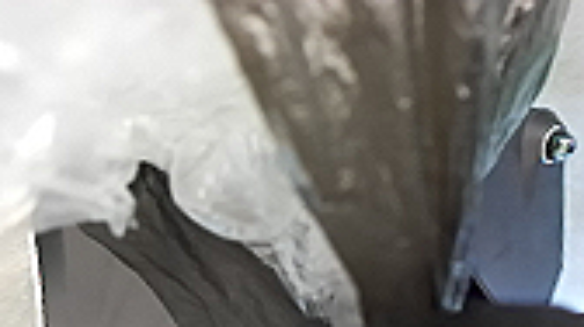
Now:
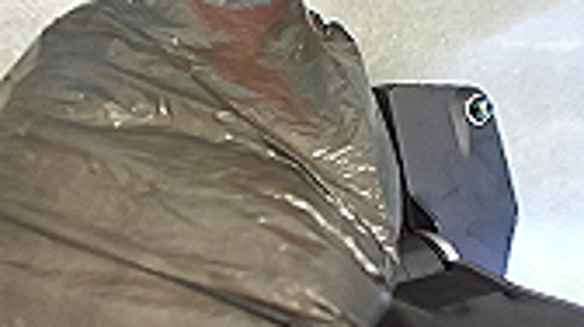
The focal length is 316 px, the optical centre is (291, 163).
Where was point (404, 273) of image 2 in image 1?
out of view
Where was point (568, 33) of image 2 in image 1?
out of view
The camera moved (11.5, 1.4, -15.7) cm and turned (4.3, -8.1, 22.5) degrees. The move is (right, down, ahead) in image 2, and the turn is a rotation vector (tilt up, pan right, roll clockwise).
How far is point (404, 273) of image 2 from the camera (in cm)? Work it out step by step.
Match in image 1: out of view, so can't triangulate
Depth ~ 35.1 cm
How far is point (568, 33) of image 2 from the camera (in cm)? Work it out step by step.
Match in image 1: out of view, so can't triangulate
Depth ~ 114.7 cm
